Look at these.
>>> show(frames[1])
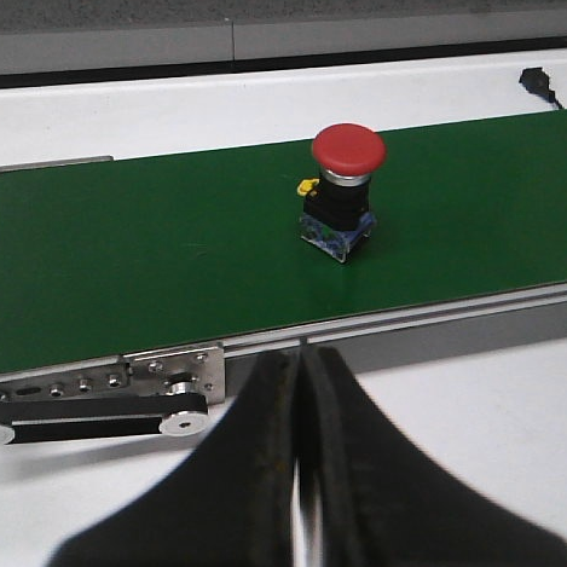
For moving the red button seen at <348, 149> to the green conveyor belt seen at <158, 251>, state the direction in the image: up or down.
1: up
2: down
2
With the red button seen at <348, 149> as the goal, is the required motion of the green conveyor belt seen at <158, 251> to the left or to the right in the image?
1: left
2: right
2
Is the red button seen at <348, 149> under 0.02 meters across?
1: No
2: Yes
1
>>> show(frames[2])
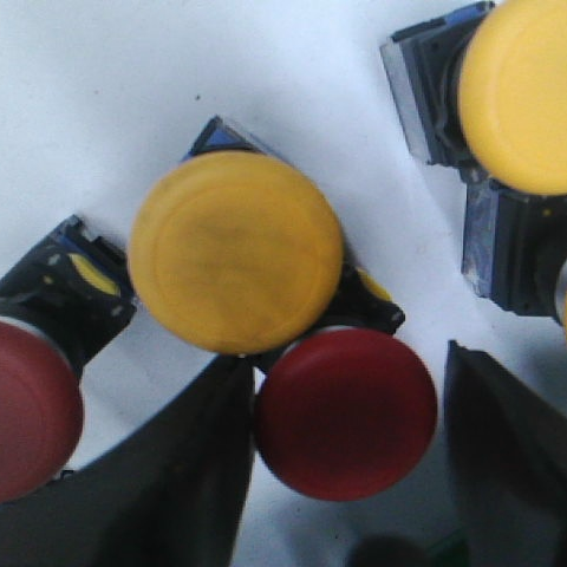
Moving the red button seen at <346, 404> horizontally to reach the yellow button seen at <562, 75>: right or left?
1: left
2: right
2
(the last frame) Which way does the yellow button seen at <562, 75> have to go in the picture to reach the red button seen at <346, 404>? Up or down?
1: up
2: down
2
